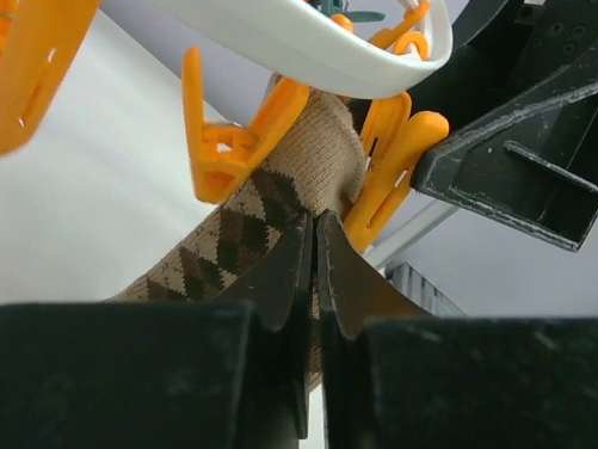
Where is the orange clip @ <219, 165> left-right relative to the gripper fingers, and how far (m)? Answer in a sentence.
The TCP must translate sideways to align with the orange clip @ <219, 165>, by 0.029 meters left.

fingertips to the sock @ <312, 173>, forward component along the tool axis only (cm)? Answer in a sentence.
The forward offset of the sock @ <312, 173> from the gripper's fingertips along the tool axis is 0.6 centimeters.

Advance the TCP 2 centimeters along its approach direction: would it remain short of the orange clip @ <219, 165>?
no

